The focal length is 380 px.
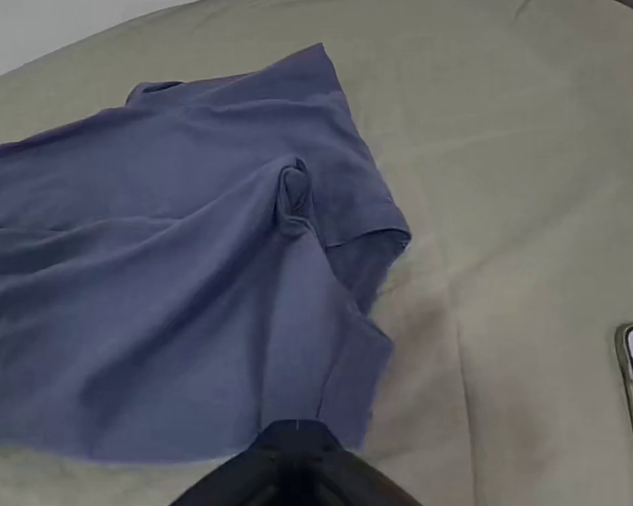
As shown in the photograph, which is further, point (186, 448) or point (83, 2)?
point (83, 2)

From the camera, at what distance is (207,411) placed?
159mm

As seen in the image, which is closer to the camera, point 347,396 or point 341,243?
point 347,396

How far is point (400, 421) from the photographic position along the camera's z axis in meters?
0.154

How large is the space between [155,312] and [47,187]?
197 mm

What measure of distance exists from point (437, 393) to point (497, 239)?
99 mm

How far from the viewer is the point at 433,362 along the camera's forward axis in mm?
169

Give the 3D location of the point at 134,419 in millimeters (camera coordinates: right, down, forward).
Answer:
(-88, 80, 159)

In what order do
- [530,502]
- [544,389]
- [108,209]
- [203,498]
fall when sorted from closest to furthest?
[203,498] < [530,502] < [544,389] < [108,209]

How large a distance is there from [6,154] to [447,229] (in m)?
0.455

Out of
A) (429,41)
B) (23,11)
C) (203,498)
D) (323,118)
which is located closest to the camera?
(203,498)

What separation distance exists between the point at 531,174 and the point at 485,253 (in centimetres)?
8.4

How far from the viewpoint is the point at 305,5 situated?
0.553 m

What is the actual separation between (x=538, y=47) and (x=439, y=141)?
10.04 inches

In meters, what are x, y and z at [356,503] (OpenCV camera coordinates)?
(0.009, 0.051, 0.066)

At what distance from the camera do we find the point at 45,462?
14.7 centimetres

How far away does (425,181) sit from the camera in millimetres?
240

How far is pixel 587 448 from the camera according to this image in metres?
0.131

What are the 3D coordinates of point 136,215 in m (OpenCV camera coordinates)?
(-0.120, -0.026, 0.237)

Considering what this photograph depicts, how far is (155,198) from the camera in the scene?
0.246m

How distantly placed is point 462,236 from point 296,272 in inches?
3.90

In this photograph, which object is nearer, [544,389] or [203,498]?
[203,498]

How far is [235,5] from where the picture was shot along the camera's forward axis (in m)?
0.633
